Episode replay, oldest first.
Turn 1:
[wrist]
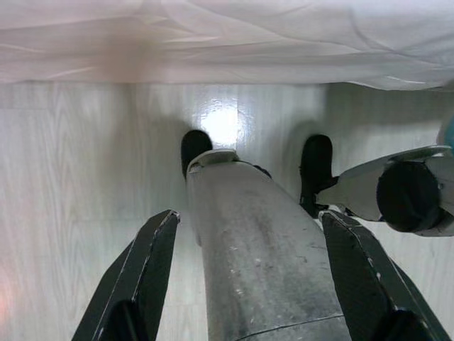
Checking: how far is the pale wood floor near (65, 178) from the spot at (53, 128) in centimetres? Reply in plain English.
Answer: The 3D distance between the pale wood floor near (65, 178) and the spot at (53, 128) comes to 10 cm.
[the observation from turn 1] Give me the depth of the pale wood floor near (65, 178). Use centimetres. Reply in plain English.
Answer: The estimated depth of the pale wood floor near (65, 178) from the camera is 60 cm.
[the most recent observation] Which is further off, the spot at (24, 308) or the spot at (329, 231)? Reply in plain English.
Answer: Looking at the spot at (24, 308) and the spot at (329, 231), the one further back is the spot at (24, 308).
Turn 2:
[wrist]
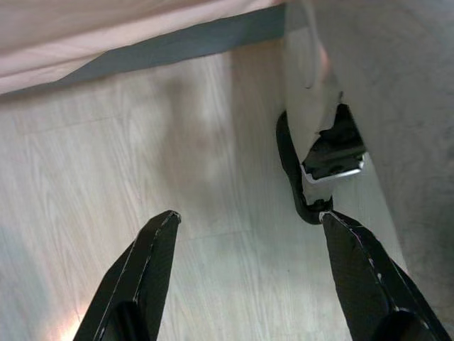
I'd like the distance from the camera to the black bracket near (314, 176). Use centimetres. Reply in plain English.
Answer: Measured from the camera, the black bracket near (314, 176) is 31 cm away.
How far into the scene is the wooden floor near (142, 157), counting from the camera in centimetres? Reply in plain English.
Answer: Seen from the camera, the wooden floor near (142, 157) lies at a depth of 53 cm.
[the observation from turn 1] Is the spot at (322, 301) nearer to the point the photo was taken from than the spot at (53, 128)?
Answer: Yes
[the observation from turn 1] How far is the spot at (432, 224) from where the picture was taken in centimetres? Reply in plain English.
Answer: Relative to the camera, the spot at (432, 224) sits at a depth of 32 cm.
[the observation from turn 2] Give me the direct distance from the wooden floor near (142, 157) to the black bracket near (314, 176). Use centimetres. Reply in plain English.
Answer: The wooden floor near (142, 157) and the black bracket near (314, 176) are 34 cm apart.
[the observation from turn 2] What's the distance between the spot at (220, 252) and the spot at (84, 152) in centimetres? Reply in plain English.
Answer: The 3D distance between the spot at (220, 252) and the spot at (84, 152) comes to 32 cm.
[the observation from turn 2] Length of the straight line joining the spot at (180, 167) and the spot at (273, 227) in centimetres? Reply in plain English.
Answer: The Euclidean distance from the spot at (180, 167) to the spot at (273, 227) measures 21 cm.
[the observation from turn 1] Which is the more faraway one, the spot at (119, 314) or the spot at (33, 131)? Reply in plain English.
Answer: Out of the spot at (119, 314) and the spot at (33, 131), the one further from the camera is the spot at (33, 131).
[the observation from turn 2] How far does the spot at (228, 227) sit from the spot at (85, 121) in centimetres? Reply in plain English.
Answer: A straight line from the spot at (85, 121) to the spot at (228, 227) would be 33 cm long.
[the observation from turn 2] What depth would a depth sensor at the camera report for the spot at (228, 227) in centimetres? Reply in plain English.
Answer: The spot at (228, 227) appears at a camera distance of 54 cm.
